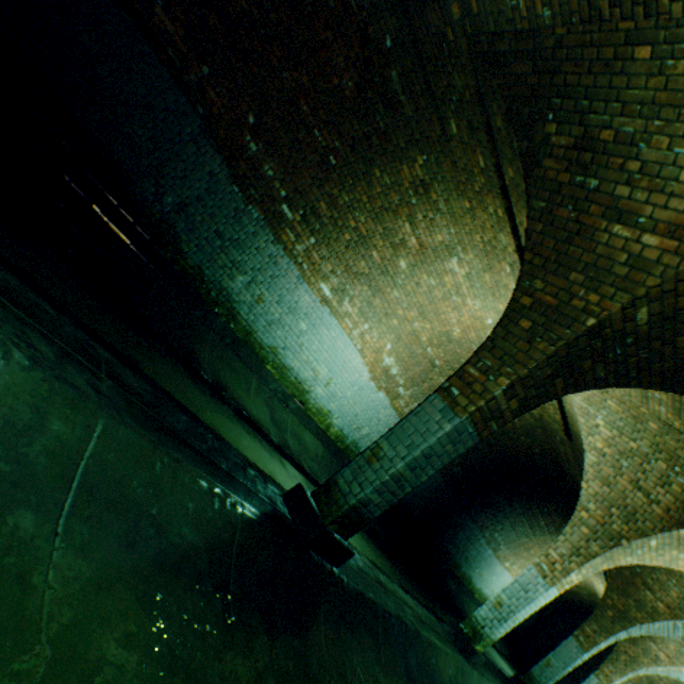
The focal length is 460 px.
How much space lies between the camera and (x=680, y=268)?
138 inches

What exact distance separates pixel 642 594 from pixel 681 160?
10537 millimetres

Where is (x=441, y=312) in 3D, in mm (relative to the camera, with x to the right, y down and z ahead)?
(1999, -554, 9450)

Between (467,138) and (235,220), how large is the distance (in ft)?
12.0

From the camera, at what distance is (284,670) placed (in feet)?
9.44

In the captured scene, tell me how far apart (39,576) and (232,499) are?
1.53 meters

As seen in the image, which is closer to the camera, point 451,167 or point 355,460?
point 355,460

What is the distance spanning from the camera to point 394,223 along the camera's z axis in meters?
8.19

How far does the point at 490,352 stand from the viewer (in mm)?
4463

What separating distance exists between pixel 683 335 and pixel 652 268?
75cm

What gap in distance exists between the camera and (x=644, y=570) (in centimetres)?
999

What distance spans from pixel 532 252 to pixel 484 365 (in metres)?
1.22

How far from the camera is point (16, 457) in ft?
6.67

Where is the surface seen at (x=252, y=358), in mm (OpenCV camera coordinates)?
(-1674, 350, 8709)

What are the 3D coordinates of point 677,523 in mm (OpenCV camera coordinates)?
(4833, 2637, 6437)

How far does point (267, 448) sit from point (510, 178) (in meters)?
5.35

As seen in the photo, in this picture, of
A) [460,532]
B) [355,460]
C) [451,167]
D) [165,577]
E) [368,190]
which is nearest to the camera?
[165,577]

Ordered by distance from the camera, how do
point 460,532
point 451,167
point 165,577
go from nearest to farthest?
point 165,577
point 451,167
point 460,532

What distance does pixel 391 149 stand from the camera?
724cm

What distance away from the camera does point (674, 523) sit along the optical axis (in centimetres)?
647

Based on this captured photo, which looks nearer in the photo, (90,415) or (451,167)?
(90,415)

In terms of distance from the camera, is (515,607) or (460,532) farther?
(460,532)

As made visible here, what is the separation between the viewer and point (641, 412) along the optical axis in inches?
263
